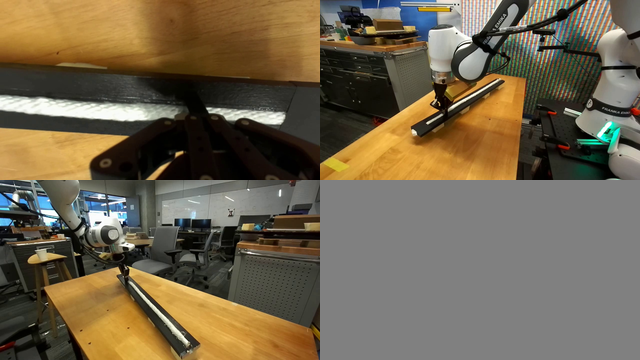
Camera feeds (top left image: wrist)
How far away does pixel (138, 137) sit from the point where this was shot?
10.4 cm
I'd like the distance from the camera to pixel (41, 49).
20.7 cm
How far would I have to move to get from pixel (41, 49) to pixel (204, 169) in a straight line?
21.7 cm
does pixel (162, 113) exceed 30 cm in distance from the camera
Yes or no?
no
